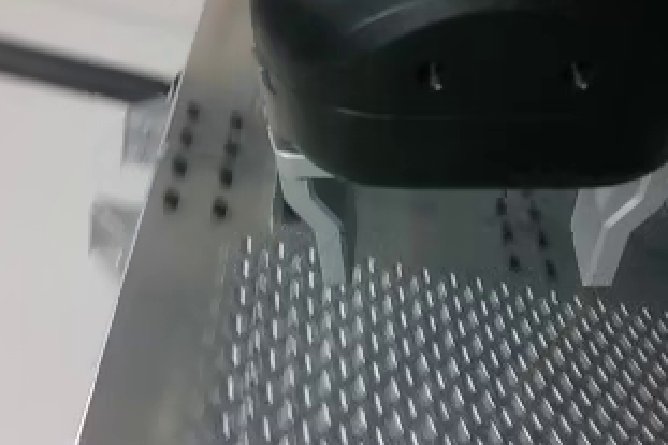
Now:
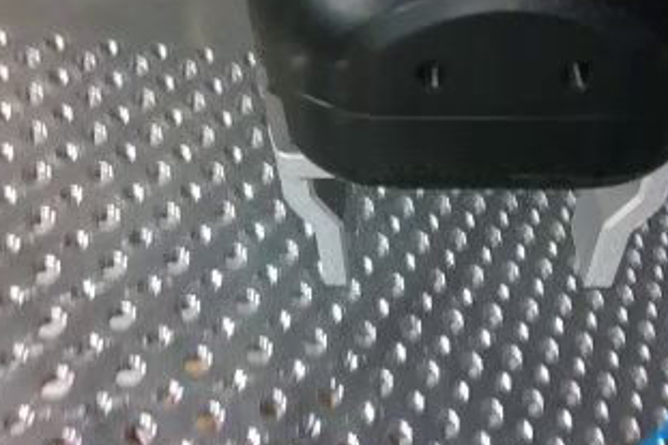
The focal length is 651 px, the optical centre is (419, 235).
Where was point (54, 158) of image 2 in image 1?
[397, 345]
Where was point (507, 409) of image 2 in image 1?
out of view
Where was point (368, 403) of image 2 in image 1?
out of view
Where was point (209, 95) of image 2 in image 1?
[479, 312]
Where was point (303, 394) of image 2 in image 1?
out of view
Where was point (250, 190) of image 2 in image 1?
[500, 381]
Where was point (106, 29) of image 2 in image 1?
[424, 262]
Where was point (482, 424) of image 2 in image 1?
out of view
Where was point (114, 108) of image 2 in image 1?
[427, 316]
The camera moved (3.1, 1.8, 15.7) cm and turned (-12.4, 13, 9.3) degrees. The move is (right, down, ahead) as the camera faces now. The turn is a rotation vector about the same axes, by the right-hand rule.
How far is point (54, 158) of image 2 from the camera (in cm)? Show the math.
In image 1: (397, 345)
Lens distortion: small
With the camera's turn undone = (397, 345) rotated by (12.4, -13, -9.3) degrees = (254, 219)
Shift in x = 254 - 54 = 200 px
Pixels from centre = 254 - 419 = -165 px
Depth = (focal length * move right - pixels from centre * move ahead) / shift = (651 * 3.1 - (-165) * 15.7) / 200 = (2018.1 - (-2590.5)) / 200 = 4608.6 / 200 = 23.0 cm
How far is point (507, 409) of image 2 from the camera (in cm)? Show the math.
In image 1: out of view, so can't triangulate
Depth by eye: about 24.9 cm
